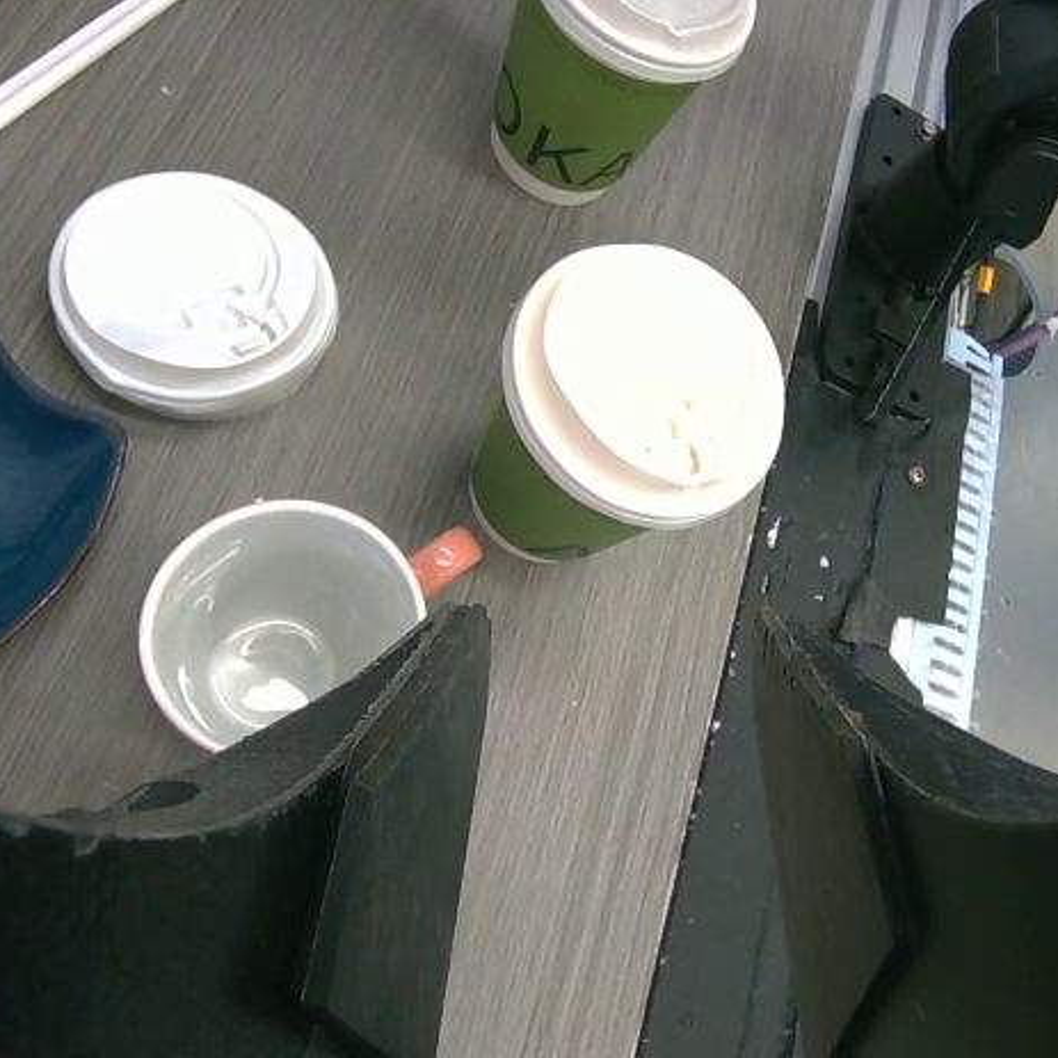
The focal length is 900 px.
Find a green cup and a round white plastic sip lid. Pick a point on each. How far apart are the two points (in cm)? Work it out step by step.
Green cup: pixel (556, 497), depth ≈ 27.1 cm
Round white plastic sip lid: pixel (659, 19), depth ≈ 30.9 cm
Offset across the image ≈ 17.0 cm
Depth offset = 30.9 − 27.1 = 3.8 cm
Straight-line distance = √(offset across the image² + depth offset²) = √(17.0² + 3.8²) = 17.4 cm
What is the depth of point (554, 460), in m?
0.247
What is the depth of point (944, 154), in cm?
41.4
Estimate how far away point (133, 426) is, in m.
0.307
